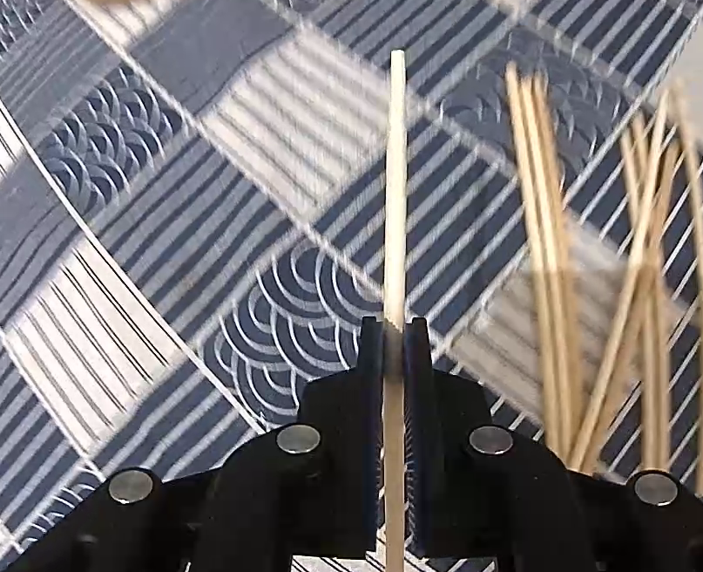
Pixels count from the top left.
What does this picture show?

A black gripper holds a thin pale stick above a blue-and-white patterned cloth, with more thin sticks lying to the right.

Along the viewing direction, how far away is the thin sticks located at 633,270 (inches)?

7.9 inches.

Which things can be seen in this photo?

Thin wooden sticks, a patterned cloth, a black gripper

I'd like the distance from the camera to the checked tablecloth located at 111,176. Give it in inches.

9.1 inches.

